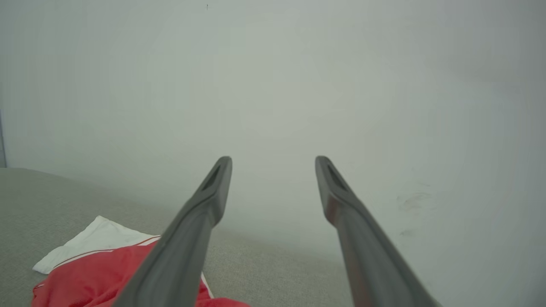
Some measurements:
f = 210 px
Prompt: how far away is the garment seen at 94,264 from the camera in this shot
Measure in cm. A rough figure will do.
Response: 25 cm

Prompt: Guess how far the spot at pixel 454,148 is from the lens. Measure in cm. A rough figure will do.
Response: 51 cm

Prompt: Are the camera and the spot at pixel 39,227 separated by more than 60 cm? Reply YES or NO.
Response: NO

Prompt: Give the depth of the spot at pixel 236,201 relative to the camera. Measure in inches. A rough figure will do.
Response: 25 in

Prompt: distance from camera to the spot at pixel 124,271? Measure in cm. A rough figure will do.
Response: 25 cm

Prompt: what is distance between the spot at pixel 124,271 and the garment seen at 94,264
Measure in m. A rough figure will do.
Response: 0.05 m

